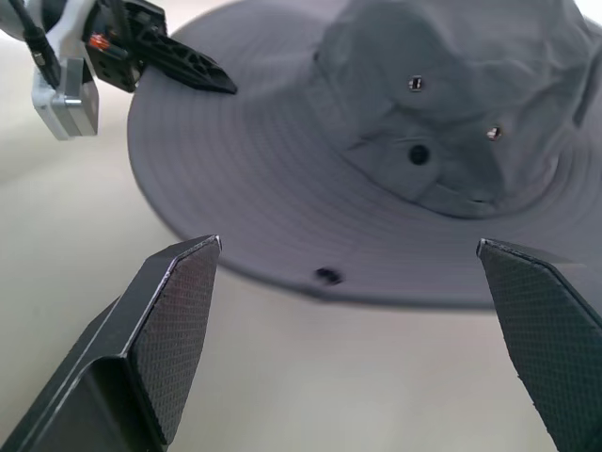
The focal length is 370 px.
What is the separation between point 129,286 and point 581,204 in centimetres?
18.4

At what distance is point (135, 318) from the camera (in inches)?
2.42

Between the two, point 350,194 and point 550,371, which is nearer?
point 550,371

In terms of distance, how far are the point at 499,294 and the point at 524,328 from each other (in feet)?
0.043

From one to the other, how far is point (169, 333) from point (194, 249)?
0.075 feet

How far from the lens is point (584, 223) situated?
0.504 ft

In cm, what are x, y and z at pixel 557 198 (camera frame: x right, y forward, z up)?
(12.0, 16.8, 1.3)

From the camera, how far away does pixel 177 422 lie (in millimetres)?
70

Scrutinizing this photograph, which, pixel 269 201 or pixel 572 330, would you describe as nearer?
pixel 572 330

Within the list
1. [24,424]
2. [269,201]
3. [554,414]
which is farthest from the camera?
[269,201]

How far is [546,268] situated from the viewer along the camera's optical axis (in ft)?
0.244

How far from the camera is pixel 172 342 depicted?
69 mm

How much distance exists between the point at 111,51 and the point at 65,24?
0.028 meters

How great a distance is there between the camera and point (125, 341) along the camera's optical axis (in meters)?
0.057

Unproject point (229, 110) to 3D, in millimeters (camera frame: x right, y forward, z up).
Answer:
(-38, 208, 65)

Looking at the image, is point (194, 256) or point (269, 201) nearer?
point (194, 256)

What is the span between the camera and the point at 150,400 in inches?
2.38

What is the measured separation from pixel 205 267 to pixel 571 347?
0.250 feet

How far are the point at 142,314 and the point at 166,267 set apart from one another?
0.52 inches

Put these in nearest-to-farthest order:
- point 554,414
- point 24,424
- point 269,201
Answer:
point 24,424 < point 554,414 < point 269,201

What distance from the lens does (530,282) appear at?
0.079 m

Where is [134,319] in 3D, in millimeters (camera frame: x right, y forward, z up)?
(-27, 61, -16)

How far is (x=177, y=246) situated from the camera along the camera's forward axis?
9.0 centimetres
